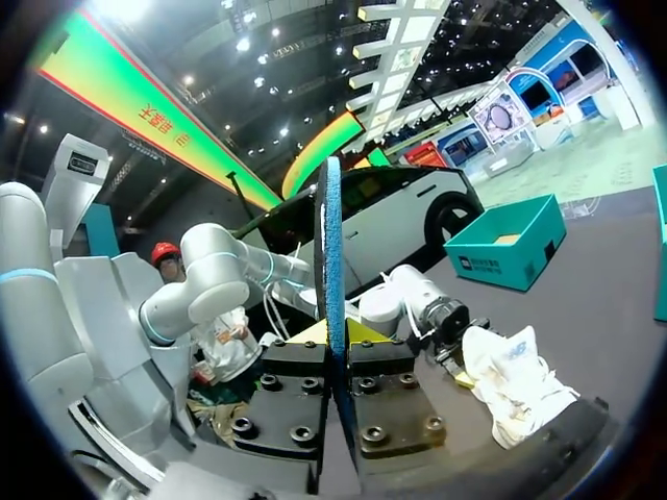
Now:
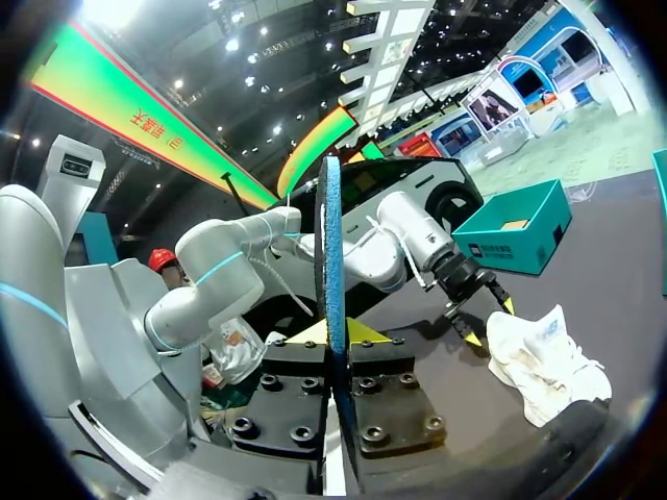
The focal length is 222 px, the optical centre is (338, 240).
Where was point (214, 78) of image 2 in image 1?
[223, 77]
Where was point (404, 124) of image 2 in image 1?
[412, 132]
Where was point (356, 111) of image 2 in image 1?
[364, 117]
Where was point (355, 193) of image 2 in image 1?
[359, 198]
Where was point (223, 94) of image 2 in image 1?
[232, 93]
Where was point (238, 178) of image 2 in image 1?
[243, 178]
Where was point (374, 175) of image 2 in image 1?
[378, 181]
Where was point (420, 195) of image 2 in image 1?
[421, 204]
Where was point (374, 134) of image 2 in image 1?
[381, 141]
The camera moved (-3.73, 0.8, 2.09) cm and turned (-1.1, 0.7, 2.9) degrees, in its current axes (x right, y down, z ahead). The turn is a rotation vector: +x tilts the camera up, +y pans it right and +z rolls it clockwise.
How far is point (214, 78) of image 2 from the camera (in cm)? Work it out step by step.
In image 1: (223, 77)
Lens distortion: too large to triangulate
Depth ≈ 359.9 cm
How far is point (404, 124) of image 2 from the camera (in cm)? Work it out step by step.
In image 1: (412, 132)
Lens distortion: too large to triangulate
Depth ≈ 682.3 cm
